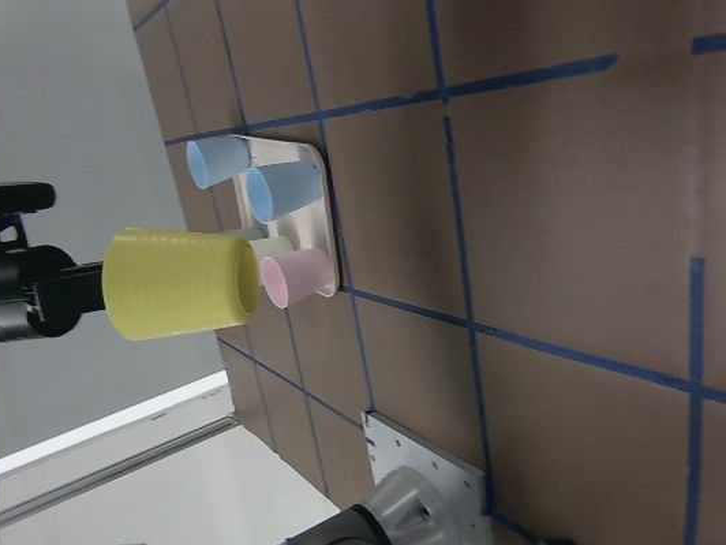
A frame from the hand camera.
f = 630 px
**Tell me if the cup near x=281, y=190 would slide into a 10 centimeters opening without touching the sides. Write 1 for yes and 0 for no.**
1

**How far into the scene is the cup near x=281, y=190, counting from the camera? Tell me briefly.**
I'd estimate 81.9 centimeters.

**From end to end, how long is the cup near x=281, y=190? Tell me briefly.**
I'd put the cup near x=281, y=190 at 10.3 centimeters.

